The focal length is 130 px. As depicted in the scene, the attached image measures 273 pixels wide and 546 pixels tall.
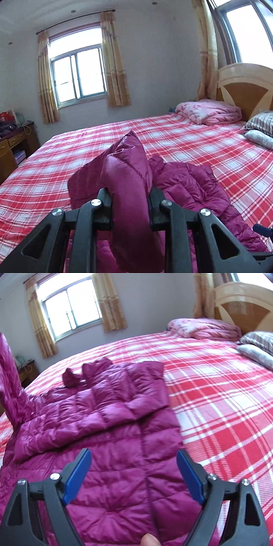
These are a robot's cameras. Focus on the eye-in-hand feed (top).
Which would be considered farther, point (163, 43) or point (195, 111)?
point (163, 43)

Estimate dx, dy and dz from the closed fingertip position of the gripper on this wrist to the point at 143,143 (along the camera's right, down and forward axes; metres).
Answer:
(0.046, -0.004, 0.619)

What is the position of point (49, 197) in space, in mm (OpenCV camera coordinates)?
(-326, 227, 365)

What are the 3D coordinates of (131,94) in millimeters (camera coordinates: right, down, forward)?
(-78, -712, 2111)

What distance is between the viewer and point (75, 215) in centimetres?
6.4

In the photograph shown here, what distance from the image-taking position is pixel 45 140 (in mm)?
2087

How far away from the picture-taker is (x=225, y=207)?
22.6 cm

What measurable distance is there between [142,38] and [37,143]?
2.79 metres

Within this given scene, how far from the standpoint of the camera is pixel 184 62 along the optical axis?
1.83m

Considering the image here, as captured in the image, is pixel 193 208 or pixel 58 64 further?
pixel 58 64

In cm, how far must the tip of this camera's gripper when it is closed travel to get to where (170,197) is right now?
22.5

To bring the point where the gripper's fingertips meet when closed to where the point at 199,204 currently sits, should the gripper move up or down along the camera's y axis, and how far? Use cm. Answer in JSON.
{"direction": "down", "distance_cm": 12.7}

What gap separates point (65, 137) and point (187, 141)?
1080 mm

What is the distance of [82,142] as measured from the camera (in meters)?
0.90

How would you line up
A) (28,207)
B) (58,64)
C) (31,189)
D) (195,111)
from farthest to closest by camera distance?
1. (58,64)
2. (195,111)
3. (31,189)
4. (28,207)

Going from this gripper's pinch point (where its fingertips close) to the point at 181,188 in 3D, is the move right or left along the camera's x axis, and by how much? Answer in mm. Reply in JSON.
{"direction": "right", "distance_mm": 129}

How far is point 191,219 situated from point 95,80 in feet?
7.77

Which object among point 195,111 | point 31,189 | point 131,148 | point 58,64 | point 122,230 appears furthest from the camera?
point 58,64

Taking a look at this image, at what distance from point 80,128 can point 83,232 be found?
232.8cm

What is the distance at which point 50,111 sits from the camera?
1878 mm

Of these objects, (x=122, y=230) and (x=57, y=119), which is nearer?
(x=122, y=230)

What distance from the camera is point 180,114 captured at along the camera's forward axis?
126.3 centimetres

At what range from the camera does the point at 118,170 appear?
0.306 feet

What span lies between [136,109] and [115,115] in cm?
38.6

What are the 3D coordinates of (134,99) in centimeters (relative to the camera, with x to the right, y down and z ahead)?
(-2.3, -63.1, 214.4)

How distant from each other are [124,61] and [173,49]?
3.203ft

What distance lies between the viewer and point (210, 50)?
0.98 metres
